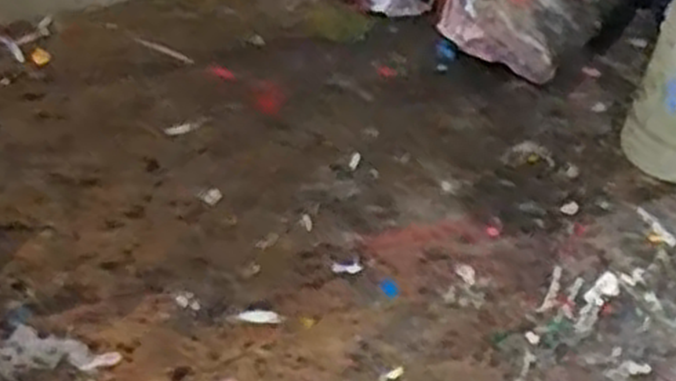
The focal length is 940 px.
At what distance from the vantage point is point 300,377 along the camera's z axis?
0.595 m

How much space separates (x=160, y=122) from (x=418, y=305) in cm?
26.0

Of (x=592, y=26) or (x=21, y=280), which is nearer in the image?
(x=21, y=280)

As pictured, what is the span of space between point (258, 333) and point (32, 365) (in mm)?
146

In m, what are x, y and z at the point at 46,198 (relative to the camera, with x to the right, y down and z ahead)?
(-0.215, 0.006, 0.682)

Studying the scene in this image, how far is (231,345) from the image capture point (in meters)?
0.604

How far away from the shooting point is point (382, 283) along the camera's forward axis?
64.8 centimetres

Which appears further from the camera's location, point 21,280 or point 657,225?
point 657,225

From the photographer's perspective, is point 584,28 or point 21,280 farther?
point 584,28

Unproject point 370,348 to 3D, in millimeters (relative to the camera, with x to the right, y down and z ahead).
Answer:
(21, 103, 610)

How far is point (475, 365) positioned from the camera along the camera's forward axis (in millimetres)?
610

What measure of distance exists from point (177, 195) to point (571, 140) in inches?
12.56

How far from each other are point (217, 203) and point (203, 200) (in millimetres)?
10

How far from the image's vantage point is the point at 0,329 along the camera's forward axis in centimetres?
59.8

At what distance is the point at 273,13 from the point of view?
85.5 centimetres

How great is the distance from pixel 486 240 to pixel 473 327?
8.7 centimetres

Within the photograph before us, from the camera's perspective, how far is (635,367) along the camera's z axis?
2.045ft

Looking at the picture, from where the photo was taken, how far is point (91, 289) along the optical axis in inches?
24.78

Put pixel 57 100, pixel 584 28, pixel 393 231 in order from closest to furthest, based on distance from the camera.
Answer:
pixel 393 231 → pixel 57 100 → pixel 584 28

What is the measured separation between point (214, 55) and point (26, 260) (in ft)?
0.856

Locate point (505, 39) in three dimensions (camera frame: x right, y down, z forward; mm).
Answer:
(136, -122, 772)

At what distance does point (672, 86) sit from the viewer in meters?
0.702

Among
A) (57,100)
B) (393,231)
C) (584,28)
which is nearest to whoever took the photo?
(393,231)
